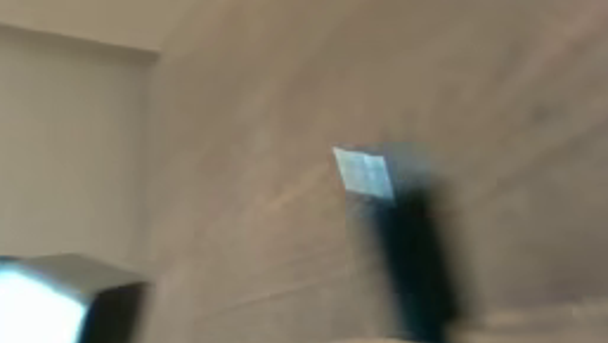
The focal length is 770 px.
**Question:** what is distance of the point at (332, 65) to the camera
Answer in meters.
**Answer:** about 0.541 meters

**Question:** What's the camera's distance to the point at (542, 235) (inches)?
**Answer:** about 13.7 inches

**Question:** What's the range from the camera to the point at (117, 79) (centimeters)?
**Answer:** about 97.3 centimeters

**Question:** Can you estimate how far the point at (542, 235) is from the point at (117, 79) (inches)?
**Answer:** about 28.6 inches

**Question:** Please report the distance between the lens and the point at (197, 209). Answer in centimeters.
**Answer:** about 76.8 centimeters

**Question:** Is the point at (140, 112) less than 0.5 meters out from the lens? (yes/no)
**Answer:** no

